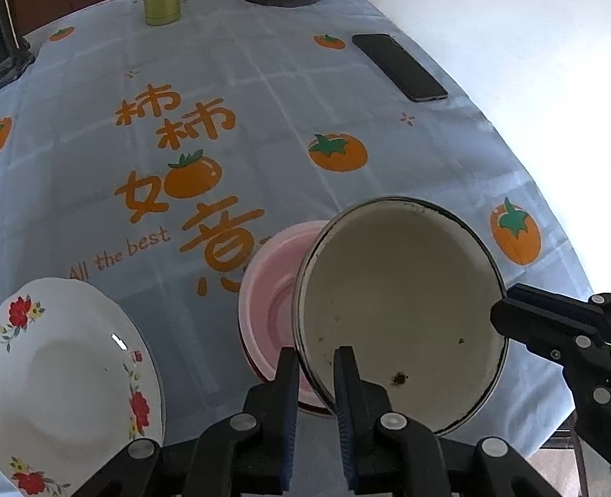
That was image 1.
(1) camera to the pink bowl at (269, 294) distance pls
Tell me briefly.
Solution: 0.227 meters, roughly.
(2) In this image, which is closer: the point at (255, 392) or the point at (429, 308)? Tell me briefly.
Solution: The point at (255, 392), it seems.
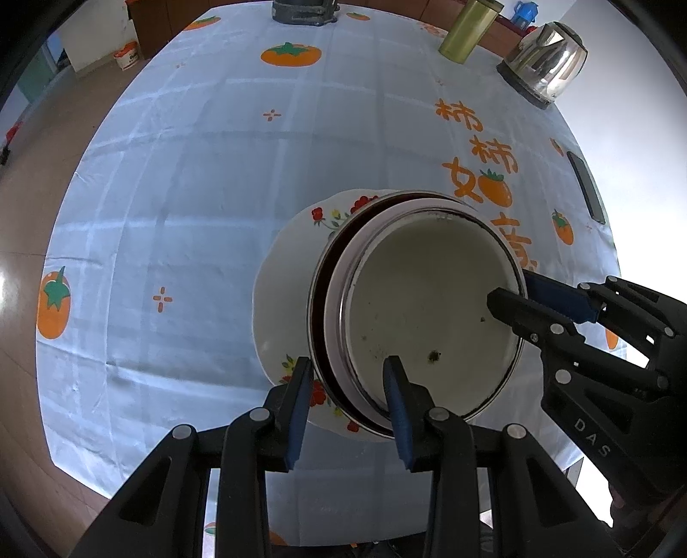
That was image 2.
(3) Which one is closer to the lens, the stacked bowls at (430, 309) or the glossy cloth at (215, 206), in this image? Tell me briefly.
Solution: The closer one is the stacked bowls.
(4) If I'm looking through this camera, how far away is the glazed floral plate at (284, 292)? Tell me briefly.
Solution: Approximately 0.168 meters.
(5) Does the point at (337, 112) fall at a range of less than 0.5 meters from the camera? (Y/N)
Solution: Y
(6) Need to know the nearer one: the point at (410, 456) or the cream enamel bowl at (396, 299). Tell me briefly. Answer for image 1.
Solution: It's the point at (410, 456).
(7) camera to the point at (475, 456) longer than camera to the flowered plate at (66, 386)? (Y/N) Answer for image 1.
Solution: N
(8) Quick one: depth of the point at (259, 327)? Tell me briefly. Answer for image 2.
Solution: Roughly 0.156 meters.
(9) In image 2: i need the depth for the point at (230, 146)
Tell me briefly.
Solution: Roughly 0.219 meters from the viewpoint.
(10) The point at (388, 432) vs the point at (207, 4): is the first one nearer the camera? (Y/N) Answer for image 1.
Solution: Y
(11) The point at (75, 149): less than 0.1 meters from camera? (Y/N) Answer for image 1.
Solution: N
